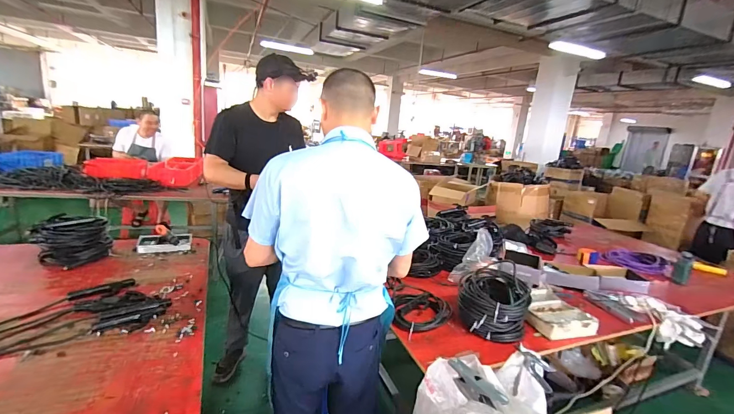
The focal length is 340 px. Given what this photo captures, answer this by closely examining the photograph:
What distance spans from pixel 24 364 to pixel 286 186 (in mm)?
834

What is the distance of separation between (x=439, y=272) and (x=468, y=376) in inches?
26.47

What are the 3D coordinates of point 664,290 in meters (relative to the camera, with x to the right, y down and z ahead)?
(1.577, 0.445, 1.793)

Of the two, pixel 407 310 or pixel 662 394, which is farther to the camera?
pixel 662 394

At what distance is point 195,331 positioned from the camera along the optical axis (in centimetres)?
106.4

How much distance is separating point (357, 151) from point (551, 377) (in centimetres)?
194.8

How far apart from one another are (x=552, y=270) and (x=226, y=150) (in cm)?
167.9

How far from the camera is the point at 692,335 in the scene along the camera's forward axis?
130.6 centimetres

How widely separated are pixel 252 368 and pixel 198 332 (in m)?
0.97

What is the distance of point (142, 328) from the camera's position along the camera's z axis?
1046 millimetres

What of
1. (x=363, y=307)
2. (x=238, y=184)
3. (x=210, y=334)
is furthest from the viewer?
(x=210, y=334)

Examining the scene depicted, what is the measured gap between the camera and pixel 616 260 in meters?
2.16

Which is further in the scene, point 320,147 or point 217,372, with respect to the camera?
point 217,372

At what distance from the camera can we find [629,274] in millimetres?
1763

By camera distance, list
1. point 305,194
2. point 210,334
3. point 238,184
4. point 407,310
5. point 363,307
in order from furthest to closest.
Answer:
point 210,334 → point 238,184 → point 407,310 → point 363,307 → point 305,194

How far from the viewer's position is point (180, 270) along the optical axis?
142.1 cm

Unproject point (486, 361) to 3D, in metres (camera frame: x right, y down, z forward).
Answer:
(0.373, 0.482, 1.057)

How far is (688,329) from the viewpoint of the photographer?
131.5cm

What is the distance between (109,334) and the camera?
1013mm

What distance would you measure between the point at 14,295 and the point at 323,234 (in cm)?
113.1

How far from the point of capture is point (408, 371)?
166.1 cm

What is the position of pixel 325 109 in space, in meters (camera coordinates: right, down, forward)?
(-0.111, -0.264, 0.914)

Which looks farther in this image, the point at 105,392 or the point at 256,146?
the point at 256,146
